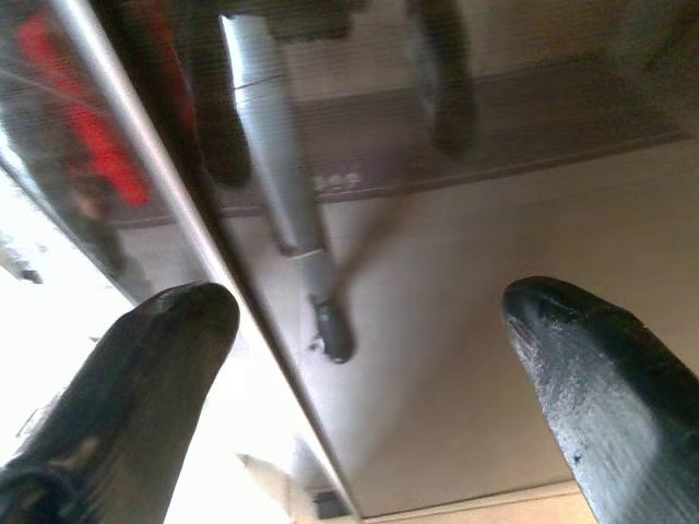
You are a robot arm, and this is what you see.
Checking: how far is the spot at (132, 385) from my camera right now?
0.063 m

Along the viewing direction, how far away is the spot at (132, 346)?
0.067 m

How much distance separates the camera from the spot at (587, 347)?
0.070 m

